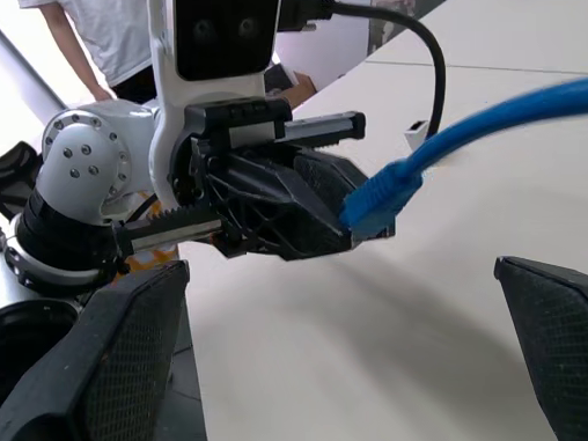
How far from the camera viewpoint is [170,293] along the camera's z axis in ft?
0.300

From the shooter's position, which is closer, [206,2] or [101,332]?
[101,332]

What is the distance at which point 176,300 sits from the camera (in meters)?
0.095

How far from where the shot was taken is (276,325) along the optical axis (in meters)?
0.336

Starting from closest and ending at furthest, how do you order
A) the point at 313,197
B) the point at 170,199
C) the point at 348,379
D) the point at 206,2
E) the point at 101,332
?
the point at 101,332 < the point at 313,197 < the point at 206,2 < the point at 170,199 < the point at 348,379

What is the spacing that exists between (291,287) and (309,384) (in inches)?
3.77

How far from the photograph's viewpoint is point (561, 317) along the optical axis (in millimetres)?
77

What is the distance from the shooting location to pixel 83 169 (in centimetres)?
25.3

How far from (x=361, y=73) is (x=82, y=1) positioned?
786mm

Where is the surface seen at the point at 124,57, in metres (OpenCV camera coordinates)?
(-0.421, -0.405, 1.139)

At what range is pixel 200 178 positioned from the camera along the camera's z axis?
0.586ft

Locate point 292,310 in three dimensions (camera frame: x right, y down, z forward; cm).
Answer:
(-0.1, 6.7, 33.9)

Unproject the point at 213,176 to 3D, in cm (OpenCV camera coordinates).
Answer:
(-2.8, -1.6, 16.3)

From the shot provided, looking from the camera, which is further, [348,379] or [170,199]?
[348,379]

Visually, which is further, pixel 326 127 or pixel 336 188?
pixel 326 127

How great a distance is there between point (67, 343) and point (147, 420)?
0.067ft

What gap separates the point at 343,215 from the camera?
107mm

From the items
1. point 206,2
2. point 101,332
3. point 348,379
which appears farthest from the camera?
point 348,379

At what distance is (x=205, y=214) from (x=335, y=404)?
0.474 feet

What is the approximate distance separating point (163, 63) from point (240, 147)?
4.5 centimetres

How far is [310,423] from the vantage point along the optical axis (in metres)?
0.256

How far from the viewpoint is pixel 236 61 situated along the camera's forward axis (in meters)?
0.178

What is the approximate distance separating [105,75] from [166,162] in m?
1.112
